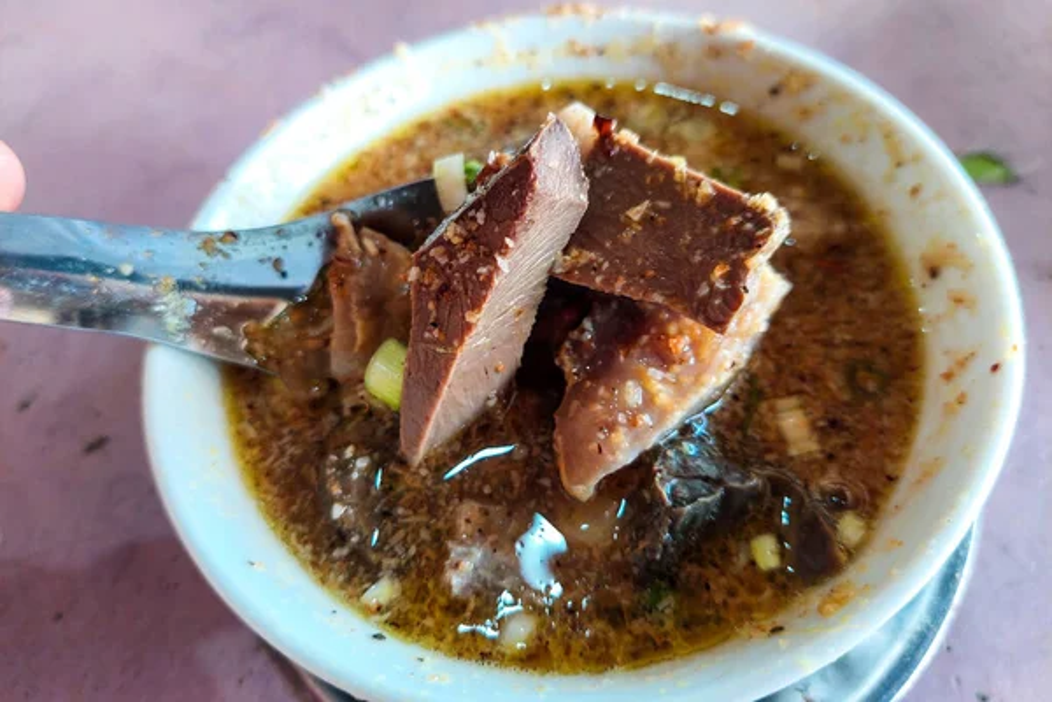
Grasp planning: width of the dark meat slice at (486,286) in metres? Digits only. 0.016
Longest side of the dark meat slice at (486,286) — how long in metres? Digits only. 0.046
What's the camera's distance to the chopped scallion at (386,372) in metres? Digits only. 0.146
